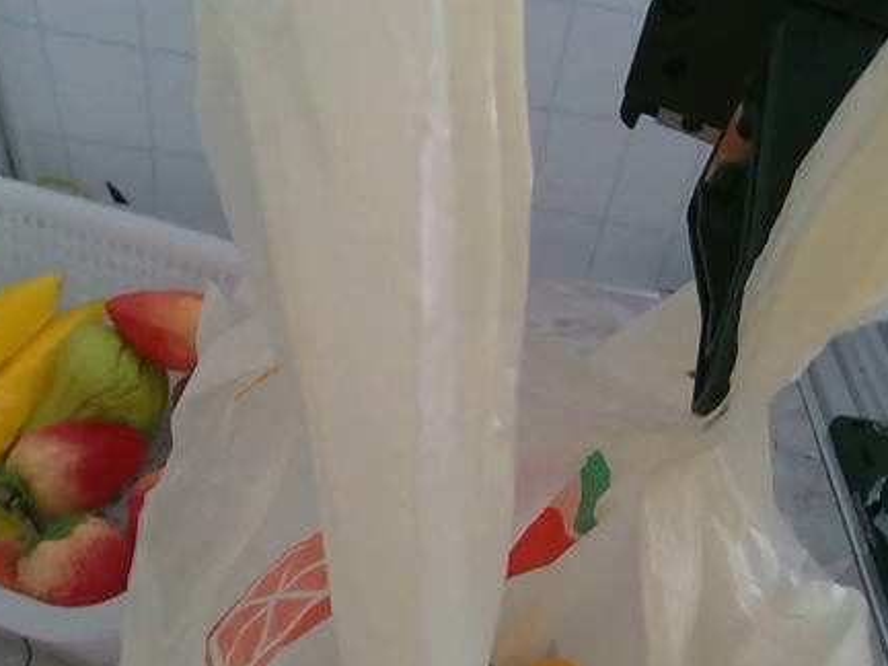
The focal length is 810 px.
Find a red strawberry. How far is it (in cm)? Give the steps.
Pixel: (155, 321)
Edges: (155, 290), (155, 362)
Size in the image = 362 - 290 = 72 px
Actual size ≈ 4.1 cm
Distance from the camera = focal length * actual size / size in the image = 810 * 4.1 / 72 = 46.1 cm
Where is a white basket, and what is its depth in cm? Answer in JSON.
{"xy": [17, 233], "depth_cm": 52.1}
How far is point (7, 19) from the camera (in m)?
0.690
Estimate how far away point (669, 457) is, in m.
0.171
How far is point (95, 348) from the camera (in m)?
0.461
